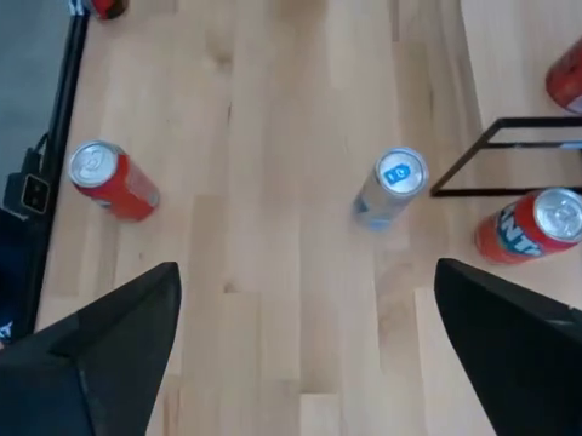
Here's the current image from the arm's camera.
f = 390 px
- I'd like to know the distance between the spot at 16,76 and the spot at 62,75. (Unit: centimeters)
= 128.0
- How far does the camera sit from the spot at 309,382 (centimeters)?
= 45.9
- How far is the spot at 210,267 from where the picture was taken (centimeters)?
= 49.6
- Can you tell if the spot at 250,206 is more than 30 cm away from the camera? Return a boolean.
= True
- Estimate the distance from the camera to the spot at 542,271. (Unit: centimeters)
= 50.0
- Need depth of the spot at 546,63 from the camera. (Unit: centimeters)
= 40.9
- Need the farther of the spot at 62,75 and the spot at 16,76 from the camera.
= spot at 16,76
